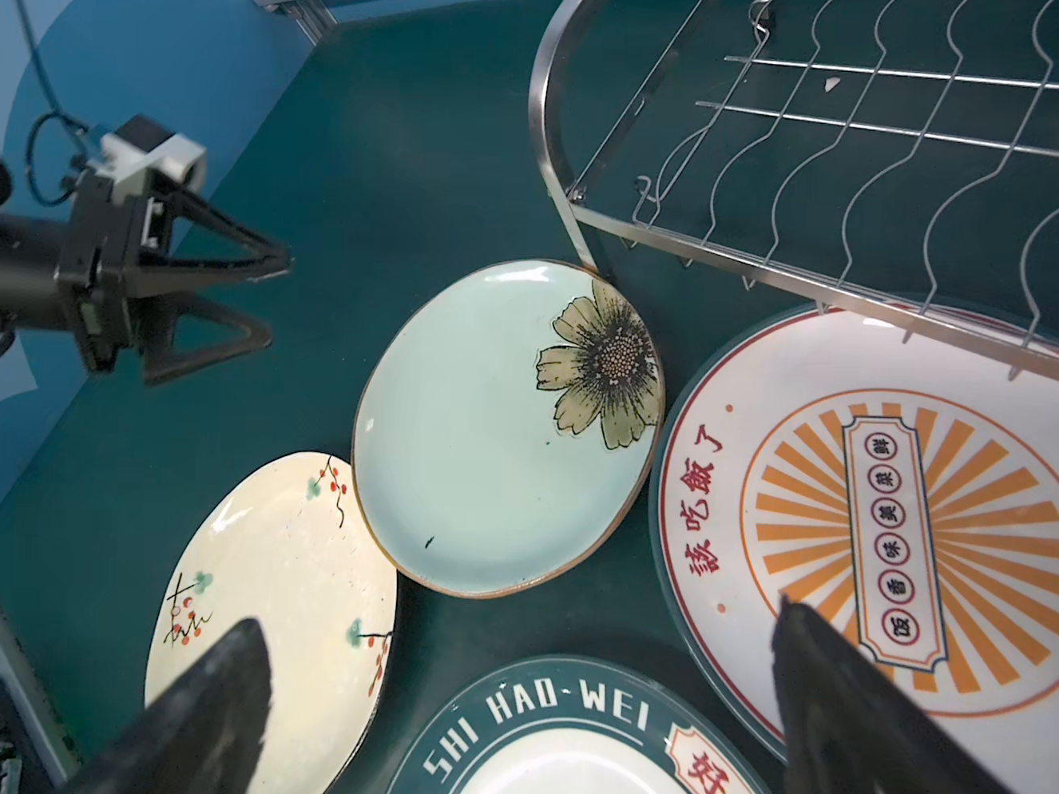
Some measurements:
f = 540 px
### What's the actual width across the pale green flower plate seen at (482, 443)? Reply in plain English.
Looks like 19.9 cm.

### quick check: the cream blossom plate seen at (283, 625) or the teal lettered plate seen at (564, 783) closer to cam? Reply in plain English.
That would be the teal lettered plate.

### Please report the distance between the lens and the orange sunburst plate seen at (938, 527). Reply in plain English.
It's about 22.7 cm away.

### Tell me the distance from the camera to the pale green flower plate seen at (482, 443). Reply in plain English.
Looks like 33.8 cm.

